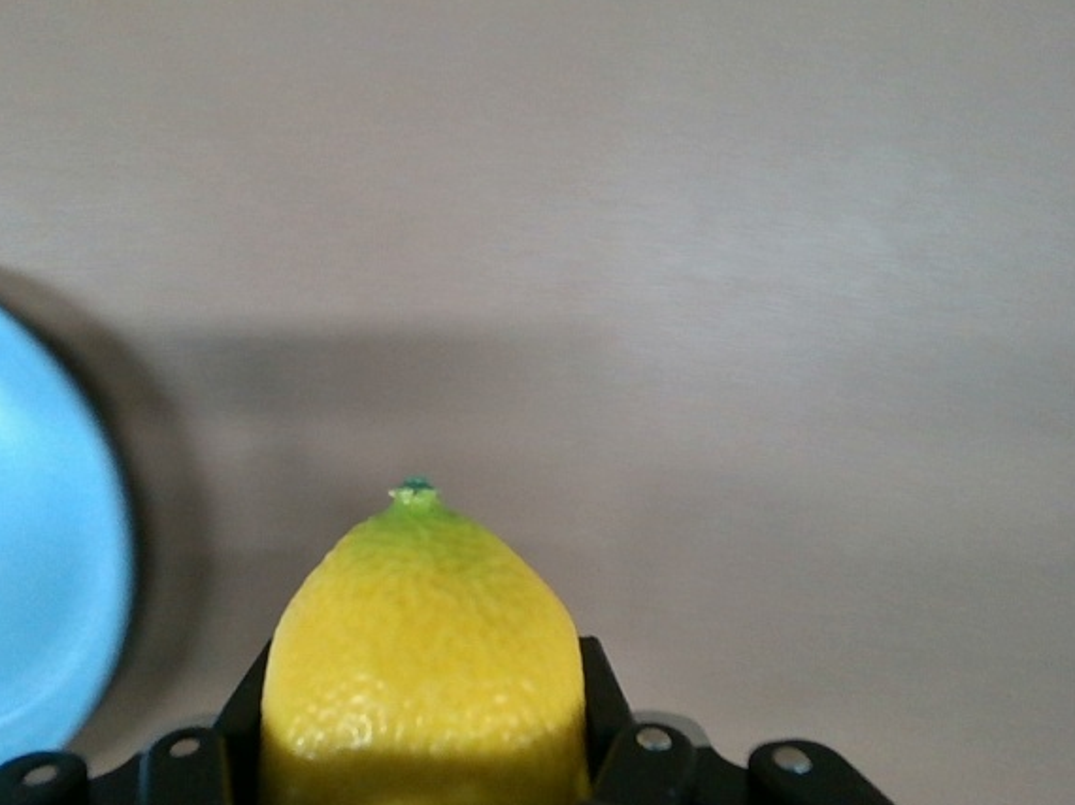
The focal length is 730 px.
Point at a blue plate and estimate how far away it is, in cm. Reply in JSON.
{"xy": [2, 513], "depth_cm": 25.5}
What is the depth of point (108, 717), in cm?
27.0
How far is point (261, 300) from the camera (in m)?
0.247
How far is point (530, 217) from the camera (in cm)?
23.7
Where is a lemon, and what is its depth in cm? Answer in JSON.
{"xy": [423, 698], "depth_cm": 10.8}
